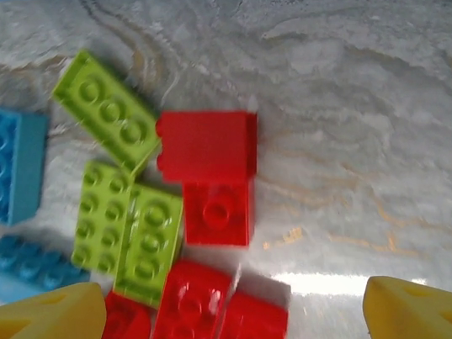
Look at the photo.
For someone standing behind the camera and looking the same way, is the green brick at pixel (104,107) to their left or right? Left.
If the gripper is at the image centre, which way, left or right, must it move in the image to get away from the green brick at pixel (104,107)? Right.
